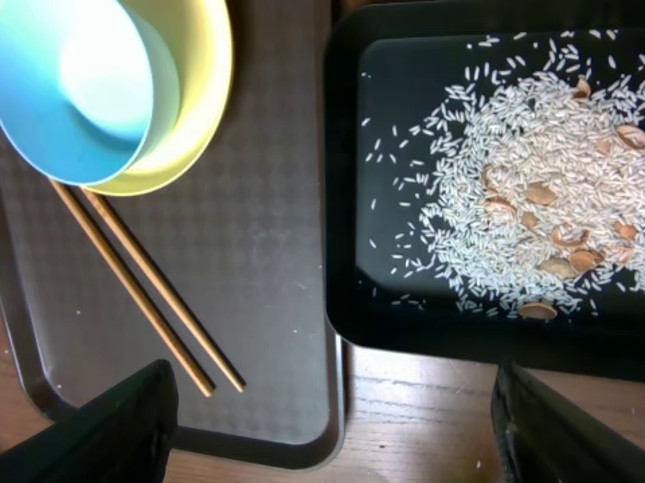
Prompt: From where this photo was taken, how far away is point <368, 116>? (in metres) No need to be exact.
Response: 0.26 metres

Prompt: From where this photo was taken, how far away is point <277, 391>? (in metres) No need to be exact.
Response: 0.33 metres

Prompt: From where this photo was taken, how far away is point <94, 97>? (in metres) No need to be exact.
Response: 0.30 metres

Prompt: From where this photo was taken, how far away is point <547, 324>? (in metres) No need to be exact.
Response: 0.26 metres

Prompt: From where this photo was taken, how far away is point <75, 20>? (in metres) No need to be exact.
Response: 0.29 metres

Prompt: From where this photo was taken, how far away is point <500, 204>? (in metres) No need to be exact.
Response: 0.25 metres

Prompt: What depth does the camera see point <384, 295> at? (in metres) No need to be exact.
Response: 0.29 metres

